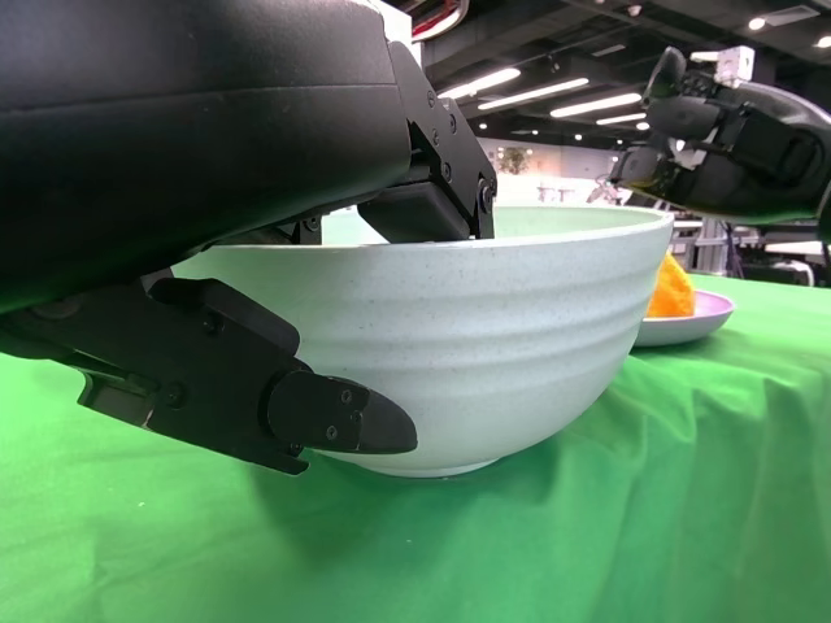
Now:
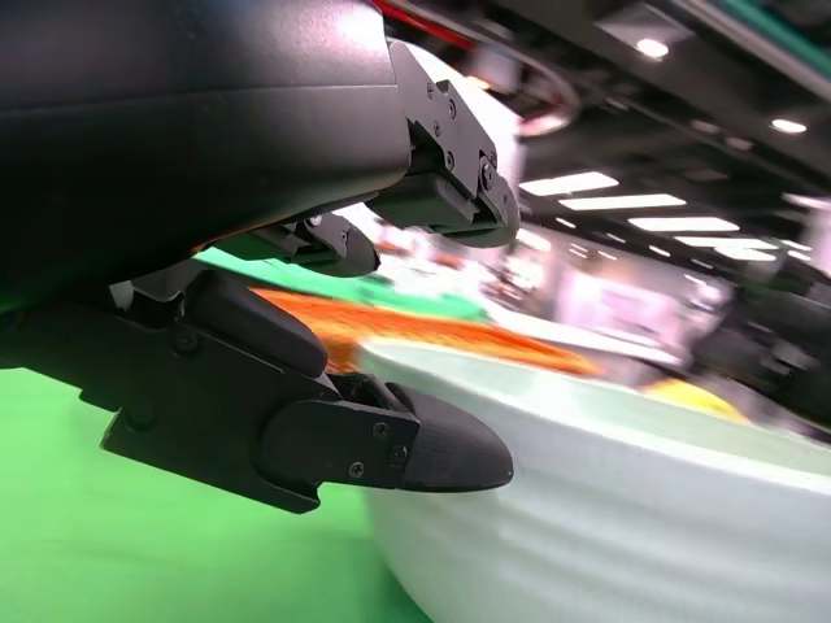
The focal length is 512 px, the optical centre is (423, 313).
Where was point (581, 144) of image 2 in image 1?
[479, 39]
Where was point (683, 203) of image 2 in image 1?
[588, 82]
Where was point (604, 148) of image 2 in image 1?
[503, 39]
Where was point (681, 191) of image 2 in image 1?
[584, 70]
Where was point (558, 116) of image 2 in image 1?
[455, 13]
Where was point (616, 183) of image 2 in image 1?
[520, 74]
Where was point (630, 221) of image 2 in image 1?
[542, 111]
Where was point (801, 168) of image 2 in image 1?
[693, 25]
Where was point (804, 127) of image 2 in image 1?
out of view
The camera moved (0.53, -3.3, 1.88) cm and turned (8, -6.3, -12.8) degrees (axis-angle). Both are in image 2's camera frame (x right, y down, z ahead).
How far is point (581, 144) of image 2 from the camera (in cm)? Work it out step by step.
Same point in image 1: (479, 39)
Lens distortion: small
With the camera's turn undone = (479, 39) rotated by (-8, 6.3, 12.8) degrees = (581, 144)
Disparity in x = 581 - 581 = 0 px, too small to triangulate
Estimated depth ≈ 594.5 cm
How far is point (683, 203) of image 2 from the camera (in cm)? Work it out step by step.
Same point in image 1: (588, 82)
Lens distortion: small
With the camera's turn undone = (588, 82) rotated by (-8, 6.3, 12.8) degrees = (683, 202)
Disparity in y = 202 - 203 = -1 px, too small to triangulate
Estimated depth ≈ 610.2 cm
